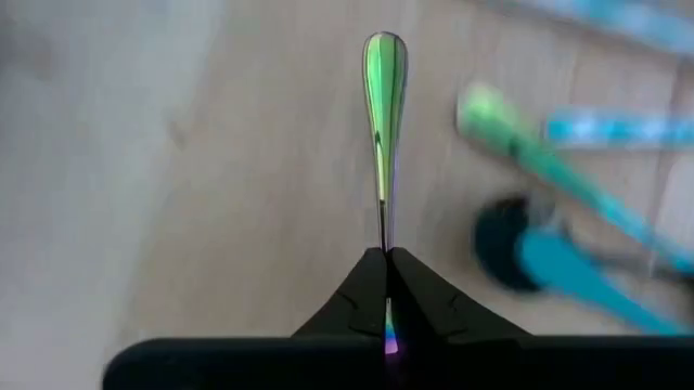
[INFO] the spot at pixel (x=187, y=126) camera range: 4.8 in
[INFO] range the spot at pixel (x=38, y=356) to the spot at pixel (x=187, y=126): 3.5 in
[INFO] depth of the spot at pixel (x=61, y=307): 4.5 in
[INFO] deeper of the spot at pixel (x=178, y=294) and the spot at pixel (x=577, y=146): the spot at pixel (x=577, y=146)
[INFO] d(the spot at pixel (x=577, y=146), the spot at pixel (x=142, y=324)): 7.0 in
